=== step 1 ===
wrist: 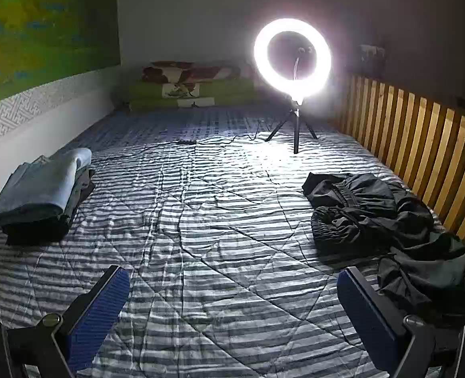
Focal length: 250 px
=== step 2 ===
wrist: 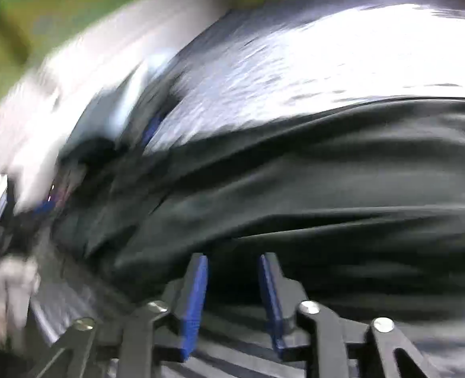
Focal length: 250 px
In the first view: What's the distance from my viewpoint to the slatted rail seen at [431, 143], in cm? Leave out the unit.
50.4
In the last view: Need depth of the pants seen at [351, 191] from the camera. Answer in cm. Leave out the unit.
21.5
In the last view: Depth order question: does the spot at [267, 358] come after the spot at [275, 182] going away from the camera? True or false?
false
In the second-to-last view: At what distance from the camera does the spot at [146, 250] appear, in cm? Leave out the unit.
46.1
